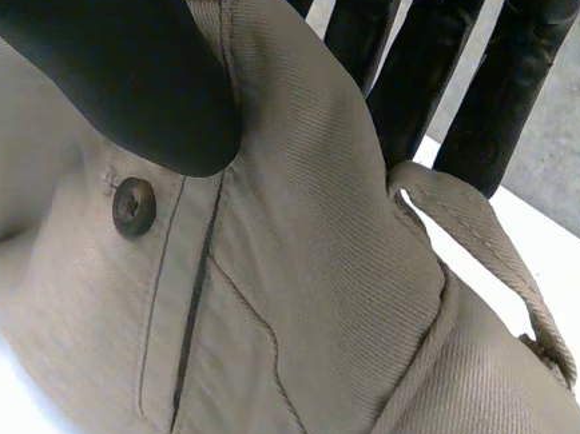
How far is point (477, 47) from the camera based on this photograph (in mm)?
652

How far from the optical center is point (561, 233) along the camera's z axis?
2.056ft

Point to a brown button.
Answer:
(132, 206)

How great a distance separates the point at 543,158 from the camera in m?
0.636

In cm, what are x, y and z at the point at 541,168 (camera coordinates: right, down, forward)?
(31.3, -6.0, 64.1)

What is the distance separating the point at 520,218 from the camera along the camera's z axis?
2.036 ft

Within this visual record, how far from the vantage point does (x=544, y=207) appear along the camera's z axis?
0.648m

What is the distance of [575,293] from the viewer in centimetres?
53.0

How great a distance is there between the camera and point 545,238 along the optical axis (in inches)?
23.80

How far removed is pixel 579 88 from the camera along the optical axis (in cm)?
59.4

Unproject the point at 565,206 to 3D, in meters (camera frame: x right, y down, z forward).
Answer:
(0.338, -0.013, 0.633)
